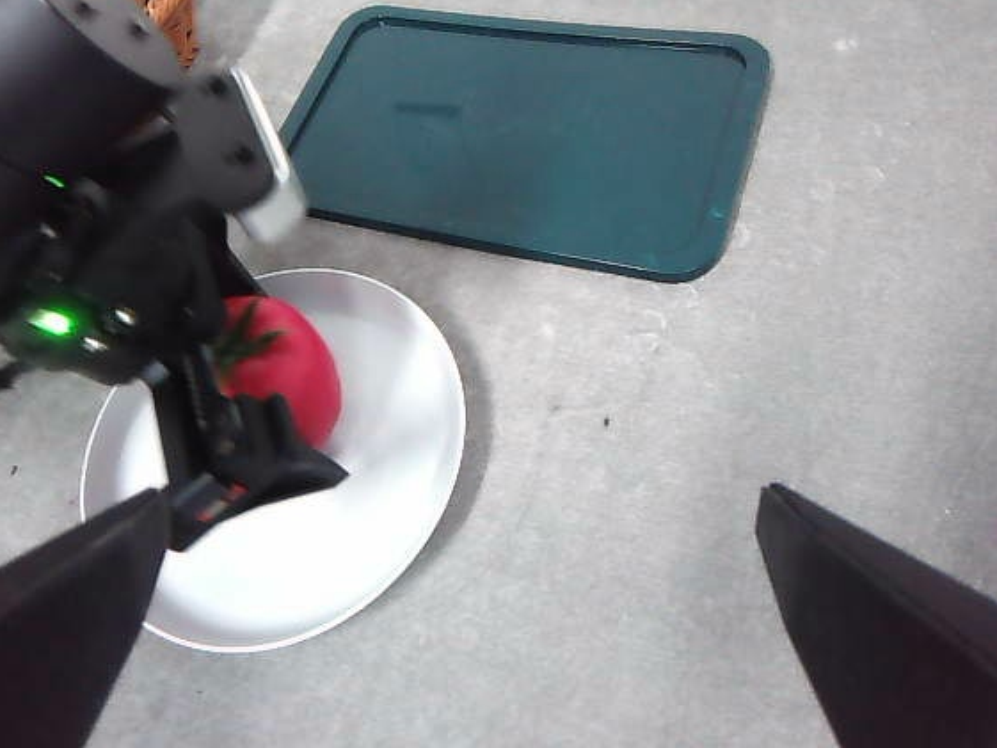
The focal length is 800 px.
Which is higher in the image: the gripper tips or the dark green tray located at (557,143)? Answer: the dark green tray located at (557,143)
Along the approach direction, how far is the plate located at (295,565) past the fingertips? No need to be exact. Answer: 7 in
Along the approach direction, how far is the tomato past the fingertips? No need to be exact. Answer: 8 in
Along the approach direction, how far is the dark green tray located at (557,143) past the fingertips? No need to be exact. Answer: 14 in
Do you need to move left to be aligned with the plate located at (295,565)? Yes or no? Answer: yes
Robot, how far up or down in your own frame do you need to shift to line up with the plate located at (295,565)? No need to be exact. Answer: down by 6 in
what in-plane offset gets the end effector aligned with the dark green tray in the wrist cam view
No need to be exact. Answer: right by 2 in and up by 0 in
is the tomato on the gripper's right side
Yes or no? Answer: no
